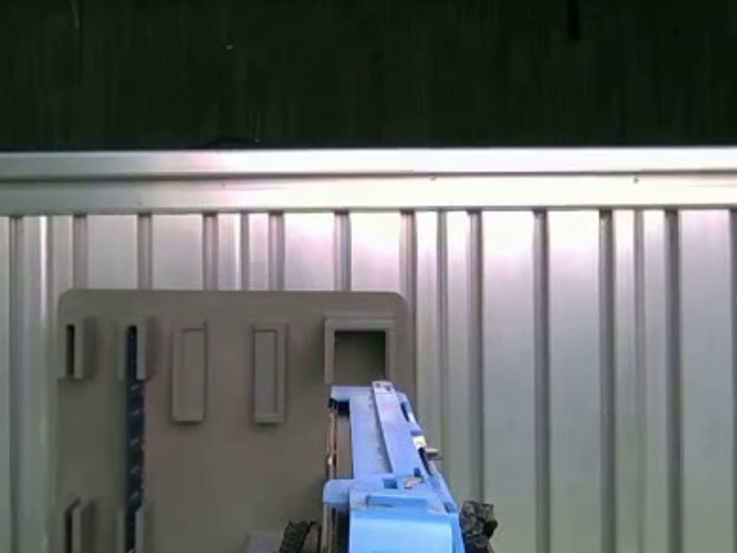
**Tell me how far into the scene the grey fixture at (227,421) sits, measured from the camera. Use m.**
0.439 meters

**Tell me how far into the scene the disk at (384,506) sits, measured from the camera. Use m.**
0.136 meters

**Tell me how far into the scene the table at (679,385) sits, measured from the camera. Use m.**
0.457 meters

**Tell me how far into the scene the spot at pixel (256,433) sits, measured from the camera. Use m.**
0.440 meters

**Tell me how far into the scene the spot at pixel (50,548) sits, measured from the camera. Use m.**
0.448 meters

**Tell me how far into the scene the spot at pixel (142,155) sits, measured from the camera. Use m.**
0.441 meters

